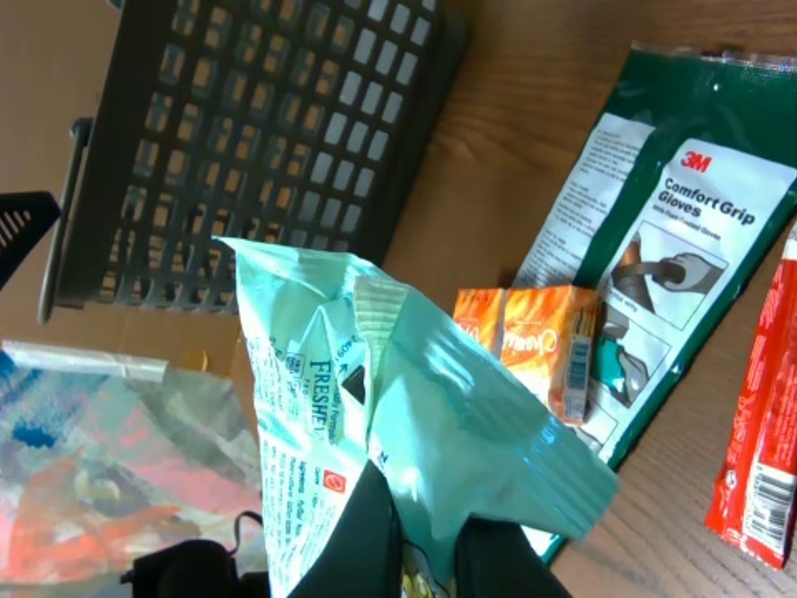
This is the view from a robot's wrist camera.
Q1. The pale teal packet @ (382, 387) from the little barcode @ (771, 500), distance? I need it in centimeters. Tell me briefly.
A1. Between the pale teal packet @ (382, 387) and the little barcode @ (771, 500), the distance is 20.6 centimetres.

